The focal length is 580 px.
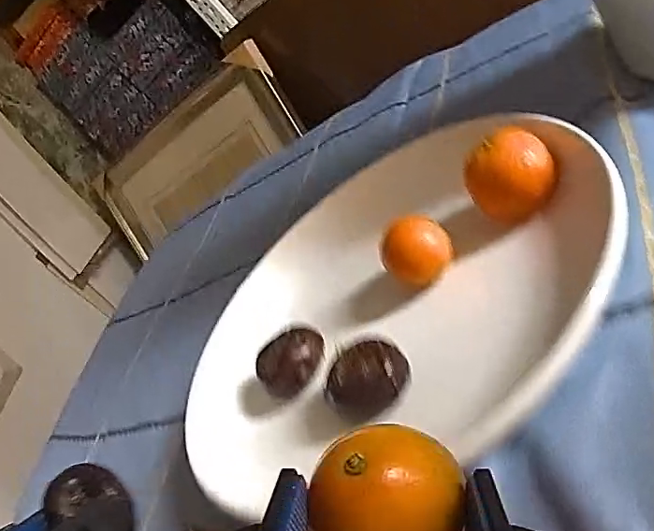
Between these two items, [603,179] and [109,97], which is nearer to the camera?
[603,179]

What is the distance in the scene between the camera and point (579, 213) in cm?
24.4

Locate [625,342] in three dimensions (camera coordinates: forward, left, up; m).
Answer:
(0.200, -0.115, -0.028)

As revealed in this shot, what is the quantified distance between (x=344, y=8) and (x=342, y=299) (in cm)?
94.8

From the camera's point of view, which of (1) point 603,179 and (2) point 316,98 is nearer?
(1) point 603,179

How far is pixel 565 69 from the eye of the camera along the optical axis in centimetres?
38.5

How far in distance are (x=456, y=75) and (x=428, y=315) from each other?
311 mm

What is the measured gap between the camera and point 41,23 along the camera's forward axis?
1.402 m

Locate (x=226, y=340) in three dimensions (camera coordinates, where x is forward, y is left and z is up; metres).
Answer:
(0.360, 0.064, -0.047)

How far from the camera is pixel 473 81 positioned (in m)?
0.474

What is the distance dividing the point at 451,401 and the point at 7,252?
1.451 metres

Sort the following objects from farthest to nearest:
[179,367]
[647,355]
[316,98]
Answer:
[316,98]
[179,367]
[647,355]

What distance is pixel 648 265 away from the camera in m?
0.217

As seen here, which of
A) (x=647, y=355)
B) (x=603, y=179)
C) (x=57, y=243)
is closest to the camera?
(x=647, y=355)

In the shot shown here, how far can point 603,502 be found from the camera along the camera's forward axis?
159mm

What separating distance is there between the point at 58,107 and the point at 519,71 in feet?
5.013

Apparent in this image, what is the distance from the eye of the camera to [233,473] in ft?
0.869

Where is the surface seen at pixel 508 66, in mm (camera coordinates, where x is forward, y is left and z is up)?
(451, -148, 172)

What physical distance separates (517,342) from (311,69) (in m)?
1.094

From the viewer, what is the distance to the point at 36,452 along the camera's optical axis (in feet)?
4.090

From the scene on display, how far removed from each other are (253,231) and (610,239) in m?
0.416

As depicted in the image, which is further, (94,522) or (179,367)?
(179,367)

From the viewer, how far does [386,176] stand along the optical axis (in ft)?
1.240
